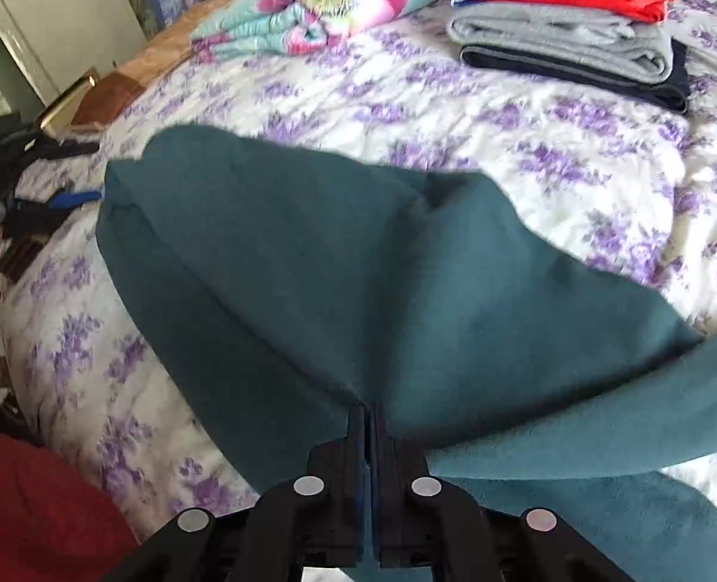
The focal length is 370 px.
Of the point at <335, 107> and the point at <198, 418>, the camera is closer to the point at <198, 418>.
The direct distance between the point at <155, 95> and the floral bed sheet near <574, 169> works out to 684 millimetres.
Comparing how far the point at <266, 39> and the floral bed sheet near <574, 169> are from the camera, the farther is the point at <266, 39>.
From the camera's viewpoint, the closer of the point at <316, 48> and the point at <155, 95> is the point at <316, 48>.
The range from the camera to the point at <396, 230> is 190 millimetres.
The point at <266, 39> and the point at <316, 48> are 116 millimetres apart.
From the viewpoint of this photo, the point at <449, 57> is 349 millimetres away.
